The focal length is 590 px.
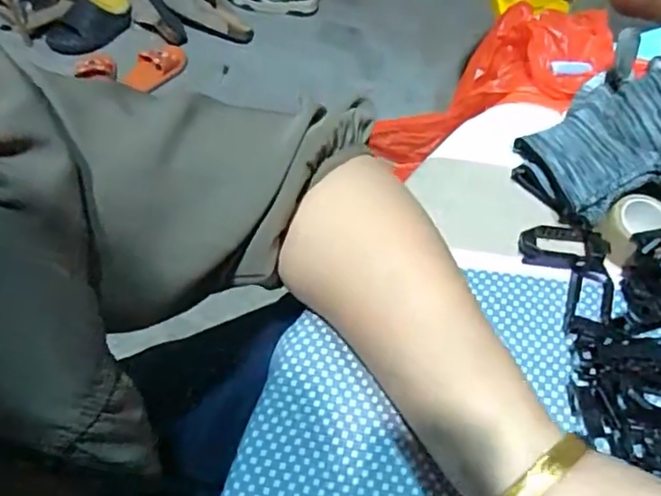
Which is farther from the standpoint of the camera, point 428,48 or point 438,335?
point 428,48

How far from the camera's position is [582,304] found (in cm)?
32.8

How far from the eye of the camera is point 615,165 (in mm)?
348

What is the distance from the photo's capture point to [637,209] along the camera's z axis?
33.5 cm

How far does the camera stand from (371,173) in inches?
11.59

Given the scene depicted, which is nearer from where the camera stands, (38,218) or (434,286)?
(38,218)

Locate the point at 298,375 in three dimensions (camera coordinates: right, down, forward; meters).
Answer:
(-0.015, 0.064, 0.300)

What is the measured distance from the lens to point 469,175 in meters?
0.382

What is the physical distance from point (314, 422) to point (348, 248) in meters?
0.086

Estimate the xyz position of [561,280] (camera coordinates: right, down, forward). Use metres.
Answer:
(0.133, 0.019, 0.333)

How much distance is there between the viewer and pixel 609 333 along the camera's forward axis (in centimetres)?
30.1

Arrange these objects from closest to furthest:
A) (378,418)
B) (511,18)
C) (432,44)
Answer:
(378,418)
(511,18)
(432,44)

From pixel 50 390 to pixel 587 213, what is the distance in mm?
288

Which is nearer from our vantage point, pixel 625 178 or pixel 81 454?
pixel 81 454

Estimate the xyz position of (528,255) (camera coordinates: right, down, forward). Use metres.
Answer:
(0.116, 0.004, 0.340)

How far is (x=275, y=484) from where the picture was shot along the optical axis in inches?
10.62

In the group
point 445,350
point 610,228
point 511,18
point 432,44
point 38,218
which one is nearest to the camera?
point 38,218

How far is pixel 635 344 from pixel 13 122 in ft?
0.952

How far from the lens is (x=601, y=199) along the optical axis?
338 millimetres

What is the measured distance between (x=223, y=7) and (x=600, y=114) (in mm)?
1796

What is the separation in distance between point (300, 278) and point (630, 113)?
0.785 ft

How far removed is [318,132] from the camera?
297mm

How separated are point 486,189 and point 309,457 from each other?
0.198 m
